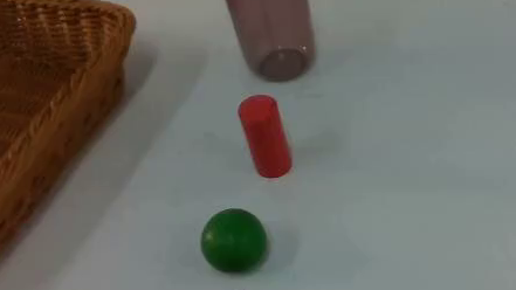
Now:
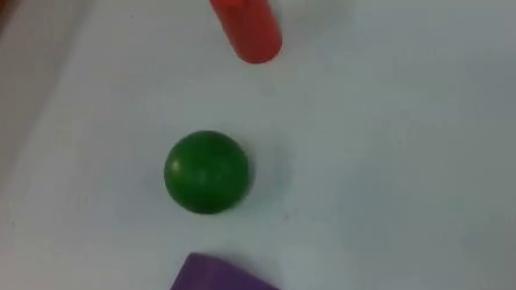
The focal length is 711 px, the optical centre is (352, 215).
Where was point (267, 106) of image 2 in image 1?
[281, 205]
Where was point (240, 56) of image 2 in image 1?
[259, 172]
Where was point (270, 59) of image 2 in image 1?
[283, 174]
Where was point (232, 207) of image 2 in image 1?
[253, 269]
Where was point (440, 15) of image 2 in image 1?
[411, 142]
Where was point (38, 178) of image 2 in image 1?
[96, 261]
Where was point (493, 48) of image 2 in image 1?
[451, 161]
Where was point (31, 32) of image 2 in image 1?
[100, 166]
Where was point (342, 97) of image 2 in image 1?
[338, 196]
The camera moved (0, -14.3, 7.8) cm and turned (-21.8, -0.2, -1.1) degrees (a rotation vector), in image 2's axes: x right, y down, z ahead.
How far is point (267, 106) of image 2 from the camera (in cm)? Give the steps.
Same point in image 1: (281, 205)
Lens distortion: small
With the camera's turn undone = (281, 205) rotated by (21.8, 0.2, 1.1) degrees = (281, -82)
Shift in y = -82 - 106 = -188 px
Pixels from centre = -82 - 215 = -297 px
Depth = (focal length * move down - pixels from centre * move ahead) / shift = (711 * (-14.3) - (-297) * 7.8) / (-188) = (-10167.3 - (-2316.6)) / (-188) = -7850.7 / (-188) = 41.8 cm
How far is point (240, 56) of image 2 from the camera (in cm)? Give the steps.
Same point in image 1: (259, 172)
Lens distortion: small
With the camera's turn undone = (259, 172) rotated by (21.8, 0.2, 1.1) degrees = (256, -122)
Shift in y = -122 - 56 = -178 px
Pixels from centre = -122 - 215 = -337 px
Depth = (focal length * move down - pixels from centre * move ahead) / shift = (711 * (-14.3) - (-337) * 7.8) / (-178) = (-10167.3 - (-2628.6)) / (-178) = -7538.7 / (-178) = 42.4 cm
